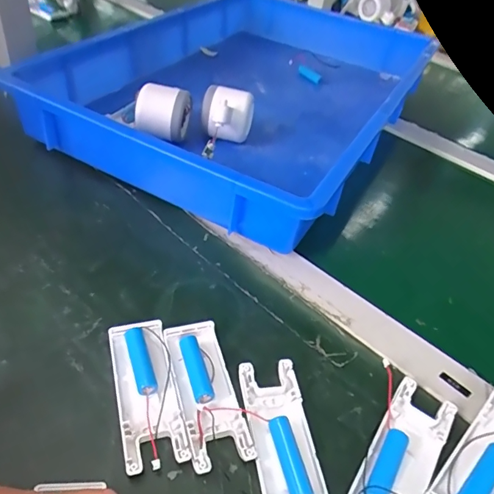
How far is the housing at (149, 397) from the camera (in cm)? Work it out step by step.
Edges: (132, 323), (157, 469)
True size ~ 10.0 cm
Size in the image = sqrt((157 - 132)**2 + (469 - 323)**2) = 148 px
Focal length ~ 440 px
Depth = focal length * true size / size in the image = 440 * 10.0 / 148 = 29.7 cm
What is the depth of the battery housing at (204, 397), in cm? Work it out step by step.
Edges: (167, 328), (208, 473)
True size ~ 10.4 cm
Size in the image = sqrt((208 - 167)**2 + (473 - 328)**2) = 151 px
Depth = focal length * true size / size in the image = 440 * 10.4 / 151 = 30.3 cm
